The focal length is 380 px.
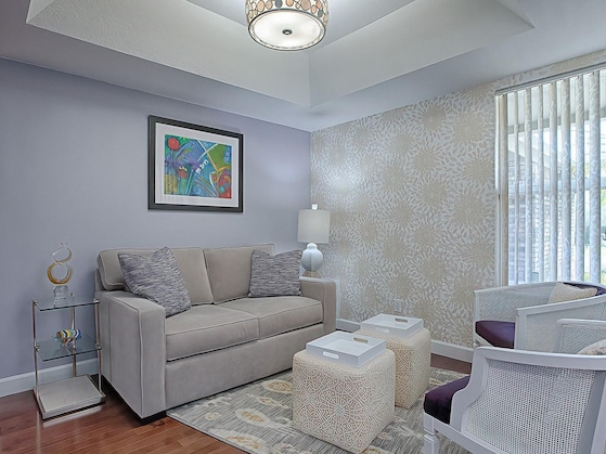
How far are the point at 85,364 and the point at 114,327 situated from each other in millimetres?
764

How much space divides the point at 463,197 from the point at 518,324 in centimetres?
145

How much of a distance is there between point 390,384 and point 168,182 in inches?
98.4

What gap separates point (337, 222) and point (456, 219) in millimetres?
1423

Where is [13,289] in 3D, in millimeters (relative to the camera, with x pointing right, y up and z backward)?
(-2036, -444, -2676)

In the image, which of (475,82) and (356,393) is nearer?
(356,393)

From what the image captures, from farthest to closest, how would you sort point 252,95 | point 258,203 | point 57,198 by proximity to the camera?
point 258,203 > point 252,95 > point 57,198

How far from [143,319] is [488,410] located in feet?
5.81

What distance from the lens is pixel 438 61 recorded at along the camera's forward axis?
270 centimetres

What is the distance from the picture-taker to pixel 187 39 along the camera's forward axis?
279 centimetres

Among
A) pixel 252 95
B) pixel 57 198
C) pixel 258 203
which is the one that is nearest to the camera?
pixel 57 198

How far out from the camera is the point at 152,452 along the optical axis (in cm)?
194

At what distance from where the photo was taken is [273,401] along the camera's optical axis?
249 cm

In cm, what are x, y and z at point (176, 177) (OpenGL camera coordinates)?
(-115, 45, -347)

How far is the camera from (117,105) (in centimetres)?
314

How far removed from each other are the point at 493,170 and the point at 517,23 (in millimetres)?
1138

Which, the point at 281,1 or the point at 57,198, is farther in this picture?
the point at 57,198

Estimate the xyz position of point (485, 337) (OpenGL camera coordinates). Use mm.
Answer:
(1200, -730, -2467)

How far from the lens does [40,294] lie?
278 centimetres

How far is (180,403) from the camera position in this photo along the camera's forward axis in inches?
92.7

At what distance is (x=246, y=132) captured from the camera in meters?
4.05

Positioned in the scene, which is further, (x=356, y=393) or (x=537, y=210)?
(x=537, y=210)

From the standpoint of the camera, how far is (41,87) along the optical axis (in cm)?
279
